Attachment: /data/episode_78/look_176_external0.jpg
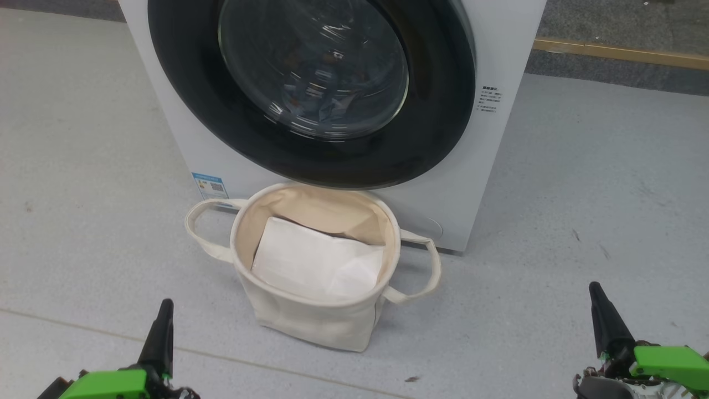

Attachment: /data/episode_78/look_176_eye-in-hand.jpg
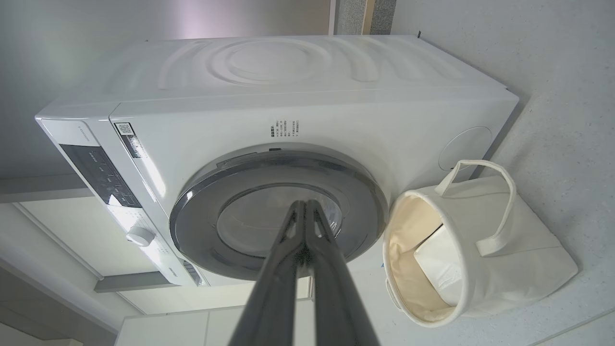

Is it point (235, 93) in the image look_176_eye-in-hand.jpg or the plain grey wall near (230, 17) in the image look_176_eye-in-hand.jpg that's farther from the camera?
It would be the plain grey wall near (230, 17) in the image look_176_eye-in-hand.jpg.
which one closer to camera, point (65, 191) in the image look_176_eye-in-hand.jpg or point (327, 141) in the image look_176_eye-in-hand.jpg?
It's point (327, 141) in the image look_176_eye-in-hand.jpg.
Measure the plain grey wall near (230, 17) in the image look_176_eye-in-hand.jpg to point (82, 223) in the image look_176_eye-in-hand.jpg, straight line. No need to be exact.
Close to 174 centimetres.
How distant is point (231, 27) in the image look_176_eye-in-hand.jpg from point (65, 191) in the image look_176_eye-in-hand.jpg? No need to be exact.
My estimate is 147 centimetres.
